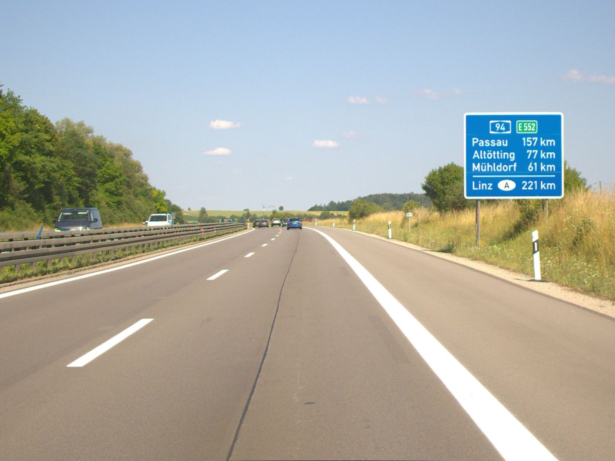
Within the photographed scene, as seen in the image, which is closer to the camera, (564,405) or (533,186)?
(564,405)

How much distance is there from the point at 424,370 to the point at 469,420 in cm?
278

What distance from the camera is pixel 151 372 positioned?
40.5 feet

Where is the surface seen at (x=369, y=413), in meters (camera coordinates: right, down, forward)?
(0.46, 1.36, 9.87)

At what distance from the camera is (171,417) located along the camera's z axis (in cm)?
981

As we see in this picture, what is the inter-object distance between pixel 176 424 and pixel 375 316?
31.0ft

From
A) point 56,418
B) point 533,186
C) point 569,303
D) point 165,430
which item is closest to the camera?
point 165,430

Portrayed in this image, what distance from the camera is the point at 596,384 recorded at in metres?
11.3

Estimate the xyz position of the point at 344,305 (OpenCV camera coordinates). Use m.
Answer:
(0.58, 1.16, 20.48)

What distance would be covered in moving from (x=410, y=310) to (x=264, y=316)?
217 centimetres

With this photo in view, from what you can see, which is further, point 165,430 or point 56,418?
point 56,418

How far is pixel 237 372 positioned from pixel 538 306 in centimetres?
834

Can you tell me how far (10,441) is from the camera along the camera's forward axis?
342 inches

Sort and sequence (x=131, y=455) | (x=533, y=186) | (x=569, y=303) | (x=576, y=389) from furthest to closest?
1. (x=533, y=186)
2. (x=569, y=303)
3. (x=576, y=389)
4. (x=131, y=455)

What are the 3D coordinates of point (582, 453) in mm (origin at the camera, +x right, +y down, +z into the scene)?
(1717, 1379, 8190)

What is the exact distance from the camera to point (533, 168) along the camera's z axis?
46261mm

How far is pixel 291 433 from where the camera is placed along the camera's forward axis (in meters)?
8.93

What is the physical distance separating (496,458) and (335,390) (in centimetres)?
329

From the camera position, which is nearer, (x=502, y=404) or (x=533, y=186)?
(x=502, y=404)

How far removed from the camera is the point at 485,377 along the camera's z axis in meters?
11.9

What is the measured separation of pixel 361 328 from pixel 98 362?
14.8 ft

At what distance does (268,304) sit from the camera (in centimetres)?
2128

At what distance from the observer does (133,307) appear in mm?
20845
